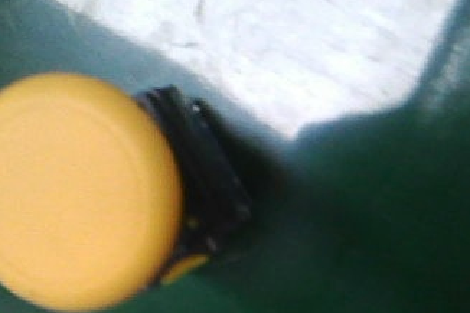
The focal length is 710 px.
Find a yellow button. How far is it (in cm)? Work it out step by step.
Pixel: (68, 185)
Opposite edges: (68, 74), (68, 310)
Apparent size = 310 - 74 = 236 px
Physical size ≈ 3.8 cm
Depth = focal length × physical size / apparent size = 710 × 3.8 / 236 = 11.4 cm
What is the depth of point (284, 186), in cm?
18.4
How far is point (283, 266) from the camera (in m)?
0.186
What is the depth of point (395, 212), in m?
0.180
